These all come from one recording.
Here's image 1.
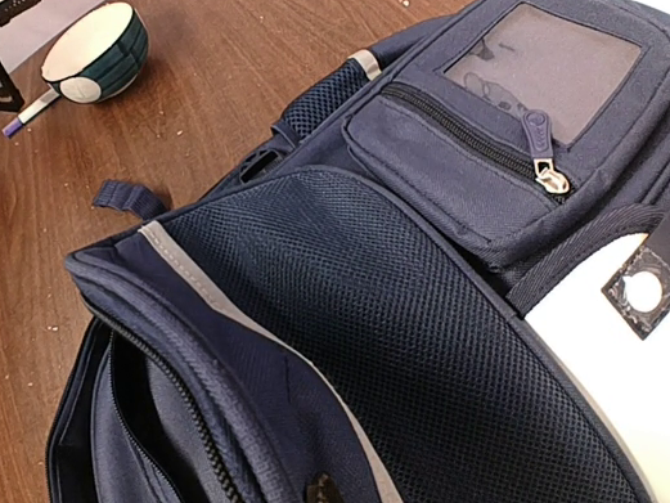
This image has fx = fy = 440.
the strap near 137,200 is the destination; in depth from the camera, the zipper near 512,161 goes farther
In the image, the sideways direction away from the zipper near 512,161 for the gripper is left.
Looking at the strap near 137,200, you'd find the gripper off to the right in this shot.
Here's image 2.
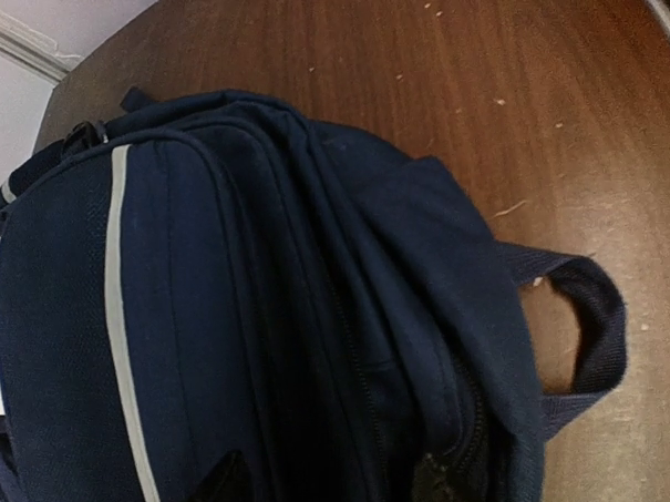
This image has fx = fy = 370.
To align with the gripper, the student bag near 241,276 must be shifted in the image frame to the right.
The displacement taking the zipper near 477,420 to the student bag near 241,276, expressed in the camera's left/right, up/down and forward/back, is 68 mm to the left, 39 mm up and 28 mm forward.
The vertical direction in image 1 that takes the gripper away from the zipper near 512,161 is down.
